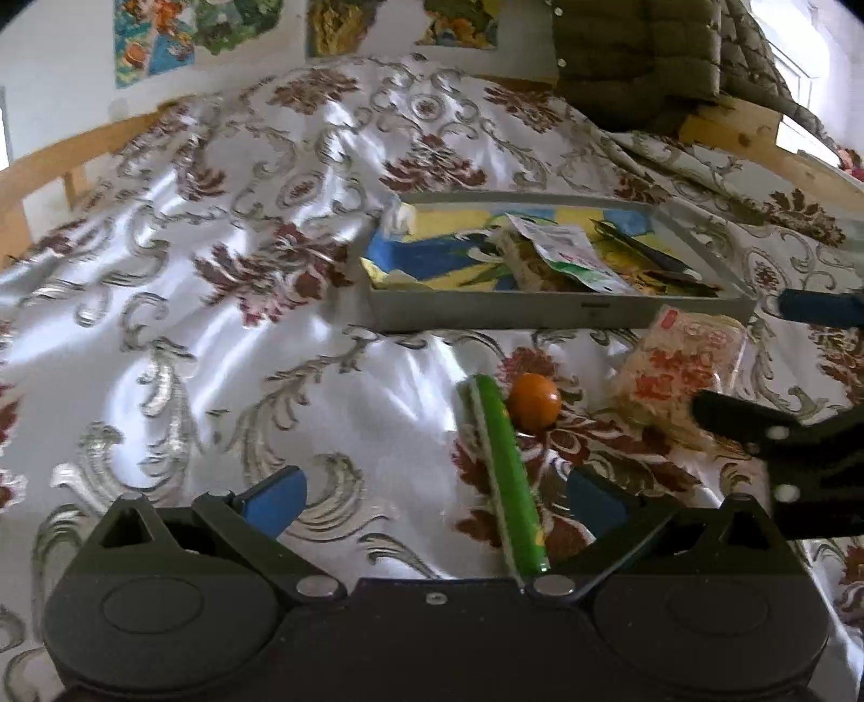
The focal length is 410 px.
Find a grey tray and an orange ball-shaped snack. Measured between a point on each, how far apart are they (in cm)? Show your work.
Grey tray: pixel (540, 314), depth ≈ 28.4 cm
Orange ball-shaped snack: pixel (533, 401), depth ≈ 23.2 cm
Offset across the image ≈ 6.2 cm
Depth offset = 28.4 − 23.2 = 5.2 cm
Straight-line distance = √(offset across the image² + depth offset²) = √(6.2² + 5.2²) = 8.1 cm
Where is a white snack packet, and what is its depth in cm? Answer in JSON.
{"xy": [567, 257], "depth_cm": 31.0}
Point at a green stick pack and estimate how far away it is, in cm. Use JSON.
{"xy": [503, 470], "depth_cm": 19.2}
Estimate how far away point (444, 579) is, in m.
0.157
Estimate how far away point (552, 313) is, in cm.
28.5
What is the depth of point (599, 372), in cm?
26.5
